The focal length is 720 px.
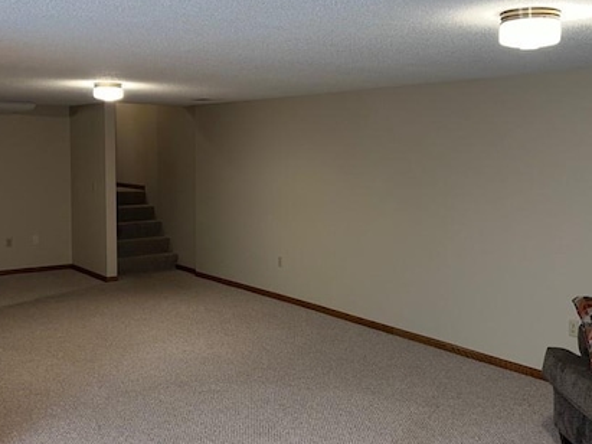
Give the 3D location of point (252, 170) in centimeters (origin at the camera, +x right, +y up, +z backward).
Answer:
(-47, 56, -785)

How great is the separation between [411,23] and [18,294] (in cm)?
621

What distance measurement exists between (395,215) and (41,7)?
12.7 feet

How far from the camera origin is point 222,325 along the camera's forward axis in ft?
21.5

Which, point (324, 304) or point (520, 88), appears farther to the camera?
point (324, 304)

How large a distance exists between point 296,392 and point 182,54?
226 cm

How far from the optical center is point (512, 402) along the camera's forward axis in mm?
4496

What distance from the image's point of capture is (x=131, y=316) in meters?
6.89

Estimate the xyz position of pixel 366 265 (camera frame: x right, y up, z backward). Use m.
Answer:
(0.63, -0.39, -6.44)

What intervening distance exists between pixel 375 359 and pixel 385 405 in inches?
38.3

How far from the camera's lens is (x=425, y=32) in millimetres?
3212

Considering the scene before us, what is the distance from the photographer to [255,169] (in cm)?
781

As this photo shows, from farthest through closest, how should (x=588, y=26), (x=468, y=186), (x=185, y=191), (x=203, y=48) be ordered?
1. (x=185, y=191)
2. (x=468, y=186)
3. (x=203, y=48)
4. (x=588, y=26)

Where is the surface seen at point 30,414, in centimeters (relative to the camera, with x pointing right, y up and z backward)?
(-155, -113, -443)

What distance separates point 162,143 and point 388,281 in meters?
4.56

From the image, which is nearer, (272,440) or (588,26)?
(588,26)

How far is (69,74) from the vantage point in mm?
5187

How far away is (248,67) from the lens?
14.9 ft

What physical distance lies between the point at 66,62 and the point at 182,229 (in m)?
4.93

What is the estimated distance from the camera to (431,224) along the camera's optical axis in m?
5.73

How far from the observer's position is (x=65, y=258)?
9.63 metres

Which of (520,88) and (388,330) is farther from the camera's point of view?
(388,330)

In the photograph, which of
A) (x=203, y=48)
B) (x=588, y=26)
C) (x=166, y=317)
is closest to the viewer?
(x=588, y=26)
